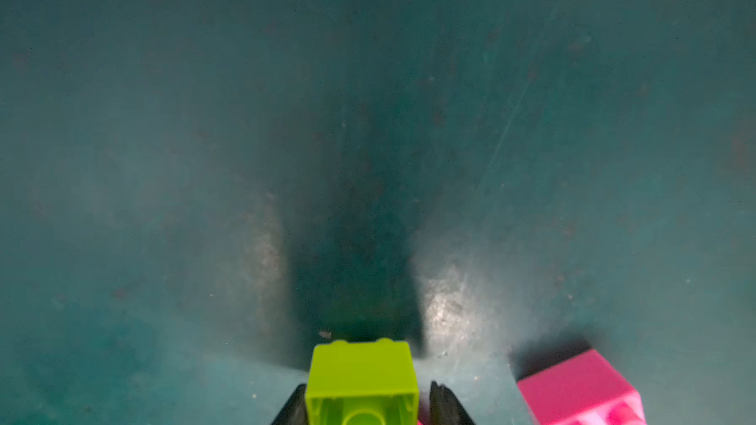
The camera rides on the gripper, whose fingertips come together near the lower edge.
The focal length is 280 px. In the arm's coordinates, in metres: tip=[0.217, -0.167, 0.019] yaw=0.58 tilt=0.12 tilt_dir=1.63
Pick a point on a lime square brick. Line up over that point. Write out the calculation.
Lime square brick: pixel (363, 385)
Spot straight below the gripper: (374, 403)
Error right in the image ≈ -0.003 m
Error up in the image ≈ 0.020 m
Image right, in the arm's axes = (cos(yaw), sin(yaw)) = (cos(0.58), sin(0.58)) = (0.836, 0.548)
Image up, in the arm's axes = (-sin(yaw), cos(yaw)) = (-0.548, 0.836)
Move = error right × image right + error up × image up = -0.003 × (0.836, 0.548) + 0.020 × (-0.548, 0.836) = (-0.013, 0.015) m
Target = tip + move = (0.217, -0.167) + (-0.013, 0.015) = (0.204, -0.152) m
Length of the move = √((-0.013)² + 0.015²) = 0.01985 m
Lined up already (within 0.02 m)? 0.01985 < 0.02, so yes
